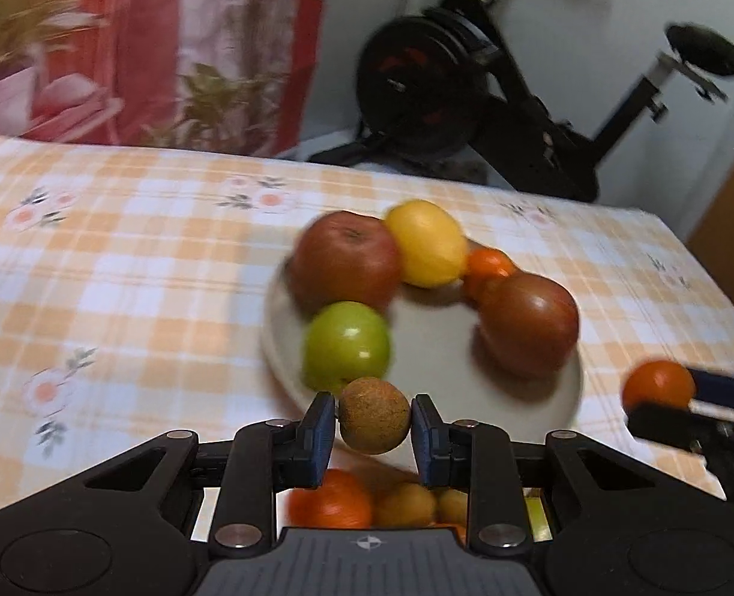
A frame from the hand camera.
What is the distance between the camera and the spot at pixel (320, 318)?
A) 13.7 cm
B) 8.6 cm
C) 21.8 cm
C
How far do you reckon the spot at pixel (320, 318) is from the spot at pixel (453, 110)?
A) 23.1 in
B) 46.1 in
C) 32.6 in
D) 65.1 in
B
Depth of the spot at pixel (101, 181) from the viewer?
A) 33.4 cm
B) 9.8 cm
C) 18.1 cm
A
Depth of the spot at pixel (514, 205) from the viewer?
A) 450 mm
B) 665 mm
A
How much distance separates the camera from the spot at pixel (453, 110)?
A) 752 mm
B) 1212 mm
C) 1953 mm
B
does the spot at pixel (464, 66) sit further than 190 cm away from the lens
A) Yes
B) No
B
